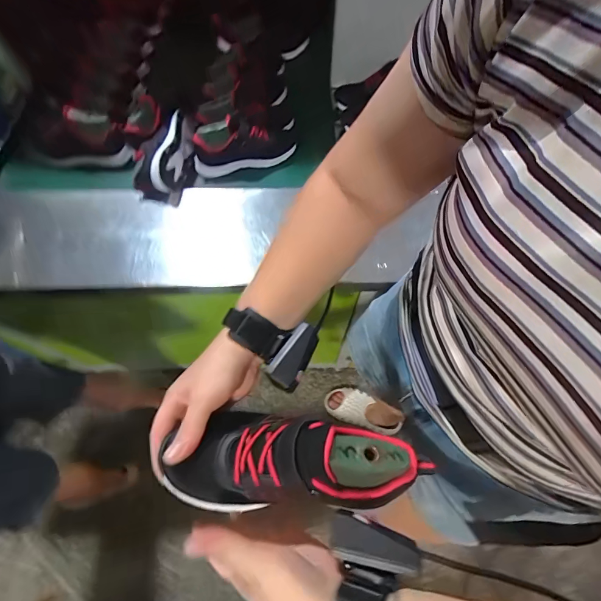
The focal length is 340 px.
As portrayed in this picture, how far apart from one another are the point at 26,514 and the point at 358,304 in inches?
31.24

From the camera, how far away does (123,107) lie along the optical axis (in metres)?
0.887

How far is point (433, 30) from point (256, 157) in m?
0.671

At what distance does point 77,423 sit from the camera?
3.946 feet

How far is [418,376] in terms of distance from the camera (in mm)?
387

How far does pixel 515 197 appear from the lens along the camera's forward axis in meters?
0.175

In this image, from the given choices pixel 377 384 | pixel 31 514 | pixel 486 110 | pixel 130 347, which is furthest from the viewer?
pixel 130 347

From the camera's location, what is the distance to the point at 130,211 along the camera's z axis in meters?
0.749

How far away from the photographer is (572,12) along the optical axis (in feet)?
0.490

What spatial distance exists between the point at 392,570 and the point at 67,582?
1.193m

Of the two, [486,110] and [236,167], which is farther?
[236,167]

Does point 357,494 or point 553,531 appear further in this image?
point 553,531

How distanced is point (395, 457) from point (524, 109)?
0.263 m

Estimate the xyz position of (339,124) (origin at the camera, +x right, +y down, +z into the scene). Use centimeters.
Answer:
(9.8, -44.2, 85.8)

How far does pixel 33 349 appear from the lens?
96.3cm

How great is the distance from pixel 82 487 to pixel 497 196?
1.081m

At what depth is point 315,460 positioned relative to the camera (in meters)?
0.286

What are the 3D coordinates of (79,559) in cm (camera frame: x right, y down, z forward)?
(-65.3, 76.7, 101.0)

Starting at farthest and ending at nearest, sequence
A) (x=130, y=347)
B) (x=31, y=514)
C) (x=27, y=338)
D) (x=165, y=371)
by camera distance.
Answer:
(x=165, y=371), (x=130, y=347), (x=27, y=338), (x=31, y=514)

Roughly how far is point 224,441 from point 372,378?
0.344m

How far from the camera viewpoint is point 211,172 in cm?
80.7

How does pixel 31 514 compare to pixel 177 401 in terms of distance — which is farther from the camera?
pixel 31 514

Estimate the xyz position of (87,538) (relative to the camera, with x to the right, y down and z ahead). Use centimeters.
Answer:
(-65.6, 73.3, 105.1)
